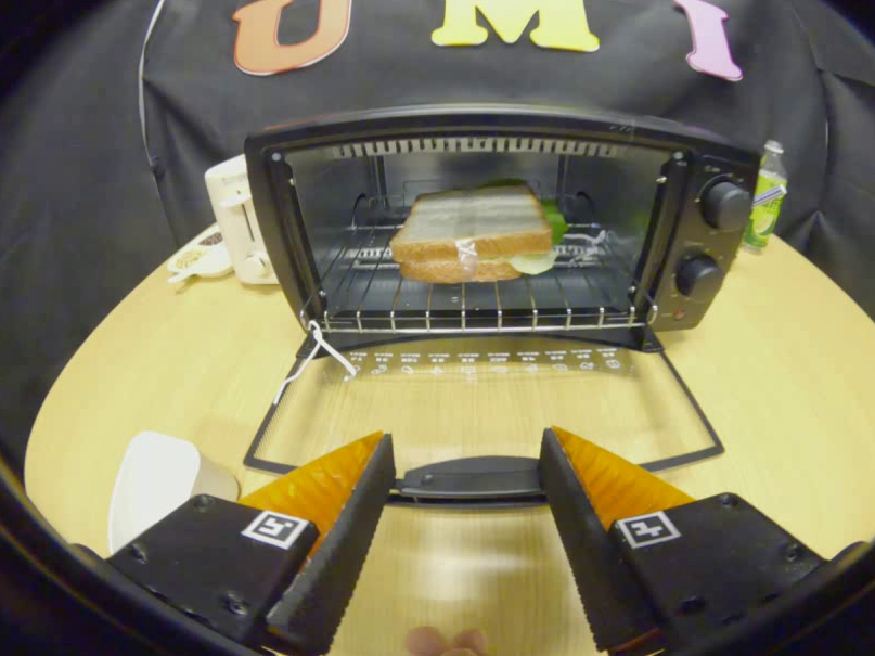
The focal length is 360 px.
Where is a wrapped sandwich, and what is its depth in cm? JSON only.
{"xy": [471, 233], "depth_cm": 21.3}
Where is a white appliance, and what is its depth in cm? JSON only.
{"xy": [235, 220], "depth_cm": 28.1}
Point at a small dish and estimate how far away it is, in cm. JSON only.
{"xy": [198, 259], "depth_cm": 39.3}
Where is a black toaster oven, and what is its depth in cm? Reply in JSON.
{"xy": [690, 176], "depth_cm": 17.2}
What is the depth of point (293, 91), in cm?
50.8
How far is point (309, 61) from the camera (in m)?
0.47
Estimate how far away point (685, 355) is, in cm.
25.6
